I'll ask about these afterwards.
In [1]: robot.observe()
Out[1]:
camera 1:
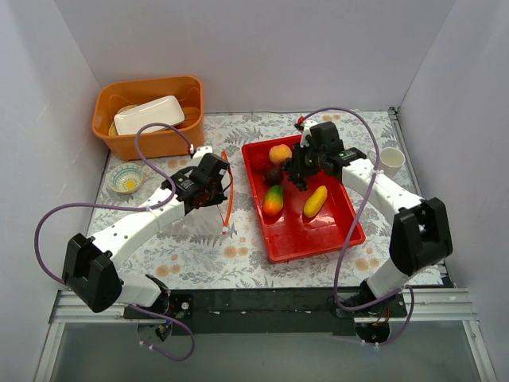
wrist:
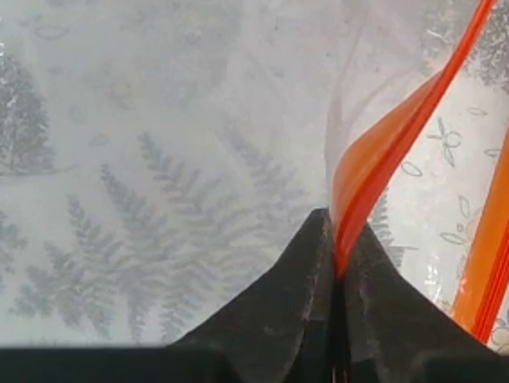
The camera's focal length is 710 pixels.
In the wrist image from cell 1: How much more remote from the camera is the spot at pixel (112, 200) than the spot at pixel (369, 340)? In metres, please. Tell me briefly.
Depth difference is 0.202 meters.
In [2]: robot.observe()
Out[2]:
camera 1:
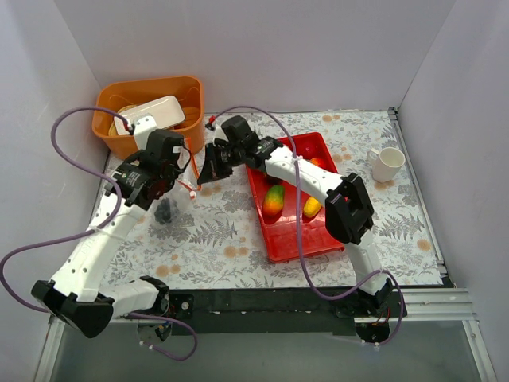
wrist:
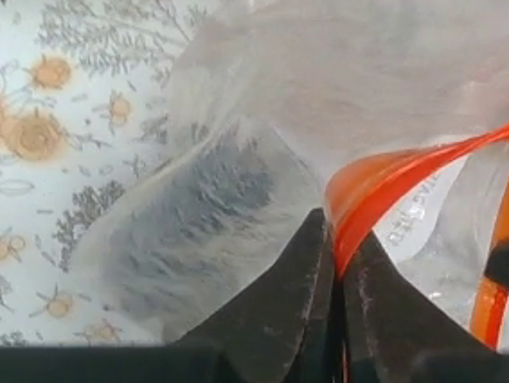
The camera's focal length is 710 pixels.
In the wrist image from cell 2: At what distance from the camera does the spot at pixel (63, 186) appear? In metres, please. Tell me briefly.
0.428 meters, roughly.
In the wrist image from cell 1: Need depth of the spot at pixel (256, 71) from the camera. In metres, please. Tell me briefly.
Approximately 0.271 meters.
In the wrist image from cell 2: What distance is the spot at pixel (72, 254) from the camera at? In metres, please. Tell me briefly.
Close to 0.426 meters.
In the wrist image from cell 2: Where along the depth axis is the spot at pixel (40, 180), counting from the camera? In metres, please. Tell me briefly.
Roughly 0.428 meters.
